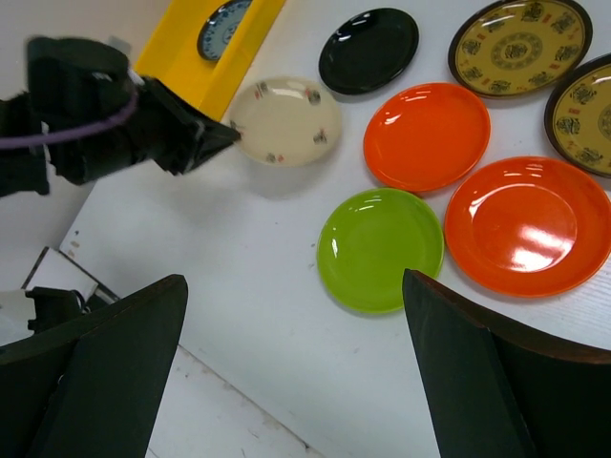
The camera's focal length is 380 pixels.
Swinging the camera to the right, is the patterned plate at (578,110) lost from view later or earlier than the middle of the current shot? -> Later.
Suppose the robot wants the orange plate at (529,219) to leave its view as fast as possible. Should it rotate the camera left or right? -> Left.
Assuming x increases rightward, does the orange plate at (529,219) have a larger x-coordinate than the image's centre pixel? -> Yes.
